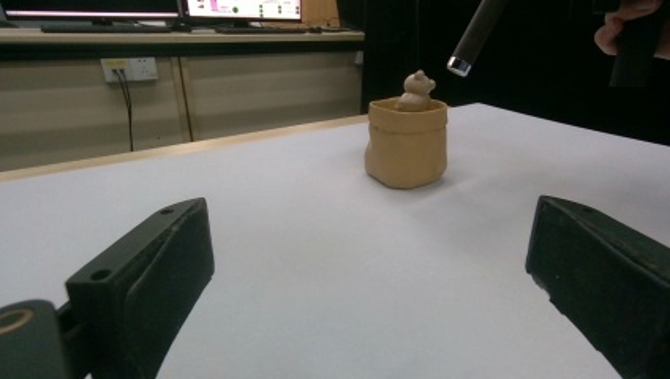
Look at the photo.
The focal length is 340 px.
Which way should the wrist camera pan, left or right, to push the socket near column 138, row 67 out of the image soonest? -> Right.
If the camera had to dodge the socket, which way should it dodge, left or right? -> Right.
